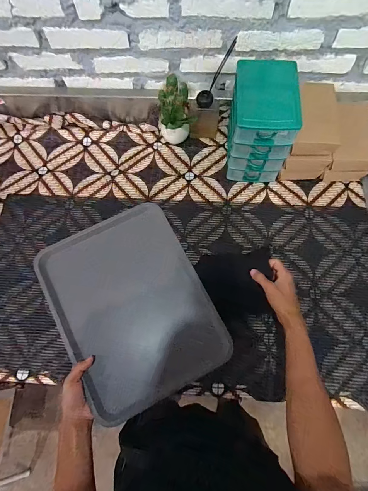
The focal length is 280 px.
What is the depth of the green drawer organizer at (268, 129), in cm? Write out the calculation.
Opposite edges: (271, 60), (260, 183)
Actual size ≈ 29.8 cm
Size in the image = √((271 − 260)² + (183 − 60)²) = 123 px
Depth = focal length × actual size ÷ size in the image = 280 × 29.8 ÷ 123 = 67.8 cm
